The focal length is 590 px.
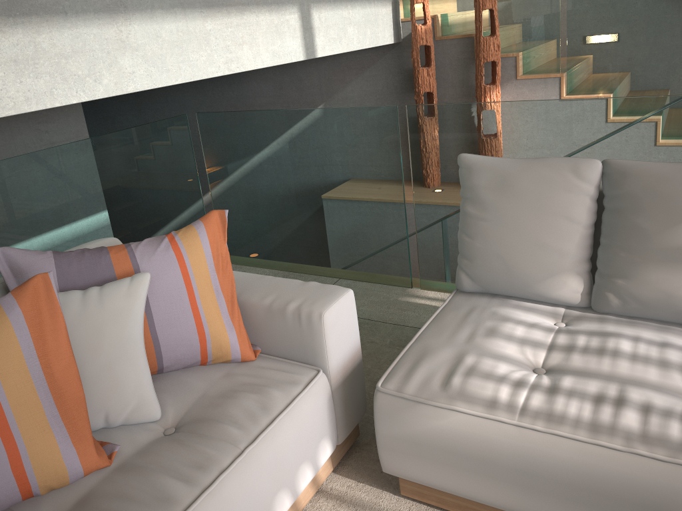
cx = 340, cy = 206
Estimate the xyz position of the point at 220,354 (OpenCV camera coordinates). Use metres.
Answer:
(-0.37, 0.45, 1.80)

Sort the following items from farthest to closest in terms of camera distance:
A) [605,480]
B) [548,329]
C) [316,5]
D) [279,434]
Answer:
[316,5], [548,329], [279,434], [605,480]

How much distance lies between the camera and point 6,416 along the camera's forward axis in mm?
1305

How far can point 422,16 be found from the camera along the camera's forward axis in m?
4.74

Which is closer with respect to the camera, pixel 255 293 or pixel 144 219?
pixel 255 293

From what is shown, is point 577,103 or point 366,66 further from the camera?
point 366,66

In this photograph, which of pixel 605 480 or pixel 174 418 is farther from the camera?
pixel 174 418

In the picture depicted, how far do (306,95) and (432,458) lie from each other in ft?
14.2

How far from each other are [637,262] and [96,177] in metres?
2.50

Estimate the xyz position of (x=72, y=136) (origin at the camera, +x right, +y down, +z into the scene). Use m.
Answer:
(-1.91, -0.49, 4.18)

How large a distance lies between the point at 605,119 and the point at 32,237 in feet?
8.51

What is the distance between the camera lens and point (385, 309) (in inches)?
116

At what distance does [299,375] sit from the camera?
1.74 meters

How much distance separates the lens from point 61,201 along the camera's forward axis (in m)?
2.86

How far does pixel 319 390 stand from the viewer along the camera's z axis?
1736 mm

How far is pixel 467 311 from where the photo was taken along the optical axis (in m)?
2.01

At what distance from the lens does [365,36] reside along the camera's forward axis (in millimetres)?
4340

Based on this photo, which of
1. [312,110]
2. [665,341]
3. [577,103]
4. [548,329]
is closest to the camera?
[665,341]

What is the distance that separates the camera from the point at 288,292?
1891 mm

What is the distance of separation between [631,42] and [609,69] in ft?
0.74

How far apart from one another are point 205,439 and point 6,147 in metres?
3.06

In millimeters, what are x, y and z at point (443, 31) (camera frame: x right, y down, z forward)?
(831, -1420, 4784)

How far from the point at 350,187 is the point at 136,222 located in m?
1.20
